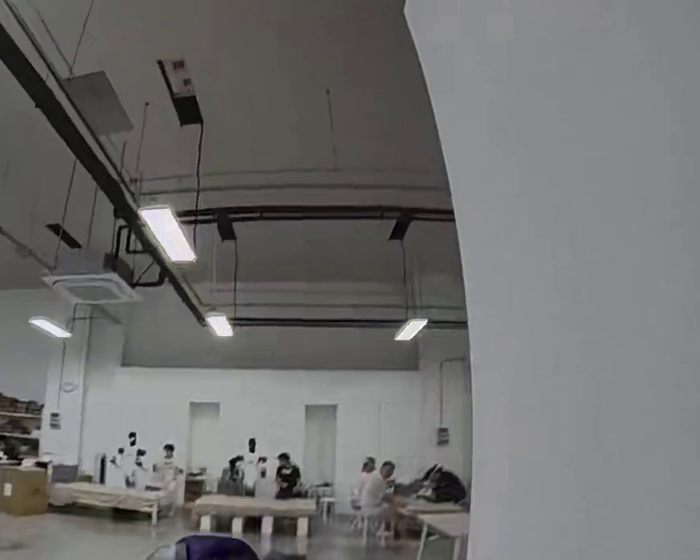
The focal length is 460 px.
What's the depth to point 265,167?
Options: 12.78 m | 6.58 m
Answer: 6.58 m
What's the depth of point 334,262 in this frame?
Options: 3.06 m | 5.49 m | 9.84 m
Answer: 9.84 m
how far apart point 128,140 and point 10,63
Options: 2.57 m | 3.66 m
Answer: 3.66 m
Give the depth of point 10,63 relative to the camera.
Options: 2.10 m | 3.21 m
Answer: 2.10 m
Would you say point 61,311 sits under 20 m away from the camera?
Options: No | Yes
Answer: Yes
